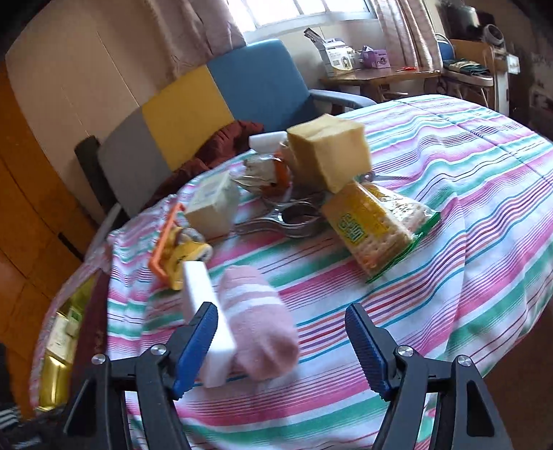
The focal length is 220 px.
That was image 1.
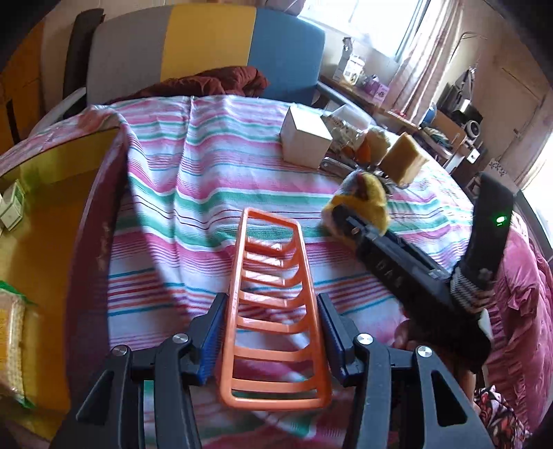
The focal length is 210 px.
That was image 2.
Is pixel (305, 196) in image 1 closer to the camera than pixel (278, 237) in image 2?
no

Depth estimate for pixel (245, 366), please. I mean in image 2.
~11.5 cm

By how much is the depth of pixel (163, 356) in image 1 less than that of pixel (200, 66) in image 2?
56.1 cm

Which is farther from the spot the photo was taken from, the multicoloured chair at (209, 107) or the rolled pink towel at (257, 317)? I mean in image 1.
the multicoloured chair

